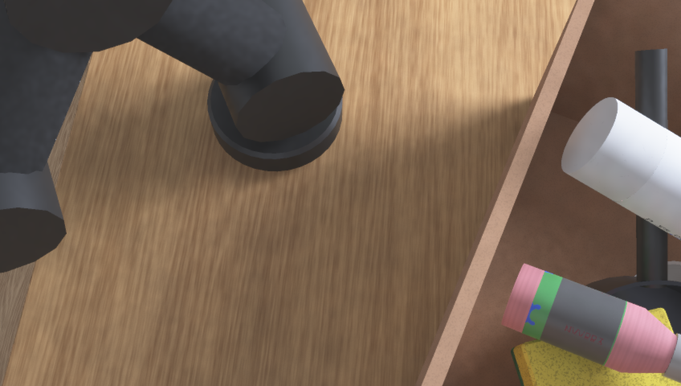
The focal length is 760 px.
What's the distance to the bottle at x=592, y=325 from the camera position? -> approx. 0.495 m
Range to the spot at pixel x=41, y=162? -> approx. 0.563 m
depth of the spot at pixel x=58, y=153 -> approx. 1.604 m
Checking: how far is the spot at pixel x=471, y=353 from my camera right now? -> approx. 0.680 m
